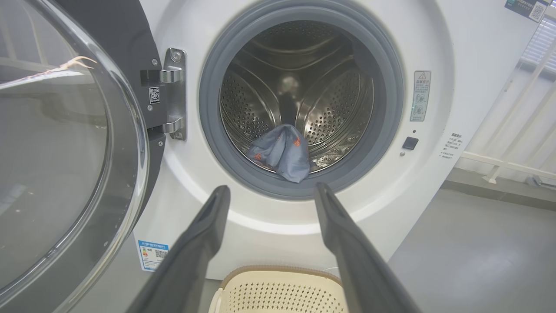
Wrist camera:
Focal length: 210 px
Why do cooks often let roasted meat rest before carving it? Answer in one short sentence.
Resting helps the meat keep more of its juices when it is cut.
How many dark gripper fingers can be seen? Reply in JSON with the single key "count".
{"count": 2}
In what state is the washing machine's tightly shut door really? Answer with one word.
Open
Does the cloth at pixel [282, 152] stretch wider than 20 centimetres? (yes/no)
no
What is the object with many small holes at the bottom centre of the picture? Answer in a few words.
a cream plastic basket
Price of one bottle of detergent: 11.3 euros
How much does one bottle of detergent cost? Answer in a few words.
11.3 euros
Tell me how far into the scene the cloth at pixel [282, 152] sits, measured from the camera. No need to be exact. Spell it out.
forty-six centimetres
